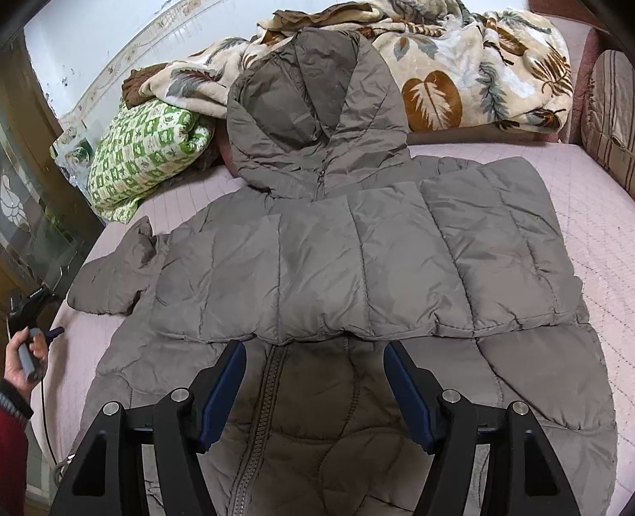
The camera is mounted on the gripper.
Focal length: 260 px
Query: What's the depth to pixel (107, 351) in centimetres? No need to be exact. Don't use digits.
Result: twenty-two centimetres
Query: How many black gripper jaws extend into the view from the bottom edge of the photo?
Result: Two
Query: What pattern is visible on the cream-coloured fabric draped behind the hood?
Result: It bears a pattern of leaves in brown and grey-green tones.
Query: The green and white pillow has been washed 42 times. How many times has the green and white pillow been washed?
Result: 42 times
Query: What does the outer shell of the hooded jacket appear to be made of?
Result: It appears to be made of a smooth synthetic fabric, such as nylon or polyester.
